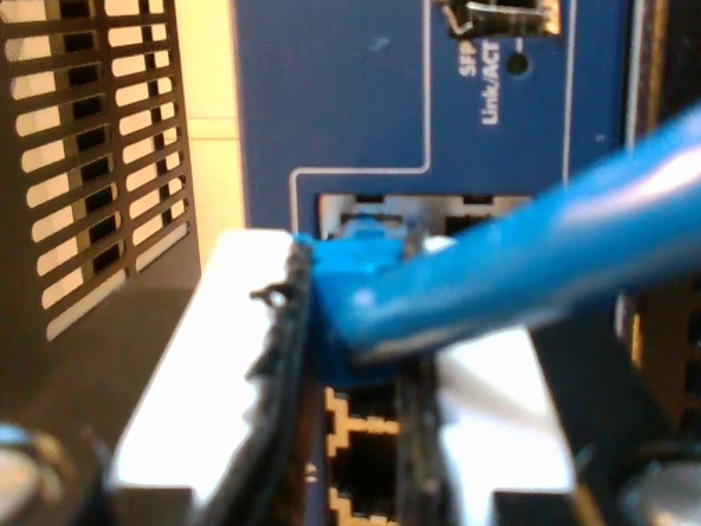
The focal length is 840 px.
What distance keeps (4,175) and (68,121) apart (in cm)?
5.3

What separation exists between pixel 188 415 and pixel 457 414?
0.023 metres

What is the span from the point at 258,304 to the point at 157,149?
40.8 cm

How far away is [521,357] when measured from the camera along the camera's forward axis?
0.082 metres

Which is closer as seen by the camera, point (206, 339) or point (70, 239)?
point (206, 339)

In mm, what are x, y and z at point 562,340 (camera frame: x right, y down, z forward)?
(22, 8, 85)

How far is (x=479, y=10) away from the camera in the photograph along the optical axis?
0.316 ft

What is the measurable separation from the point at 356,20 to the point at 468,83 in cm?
1.5

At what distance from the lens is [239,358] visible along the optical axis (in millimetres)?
81

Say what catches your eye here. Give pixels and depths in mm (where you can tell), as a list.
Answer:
- blue switch (344, 81): 100 mm
- cable (651, 211)

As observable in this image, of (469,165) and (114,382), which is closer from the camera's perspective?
(114,382)

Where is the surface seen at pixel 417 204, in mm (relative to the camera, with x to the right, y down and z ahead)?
(8, -7, 104)

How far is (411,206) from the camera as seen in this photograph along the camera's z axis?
10.4cm

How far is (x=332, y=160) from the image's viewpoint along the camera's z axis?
10.3cm

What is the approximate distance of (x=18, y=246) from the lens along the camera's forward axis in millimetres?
339

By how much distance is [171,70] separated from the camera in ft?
1.643

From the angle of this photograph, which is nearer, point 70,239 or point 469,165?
point 469,165

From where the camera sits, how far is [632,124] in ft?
0.319
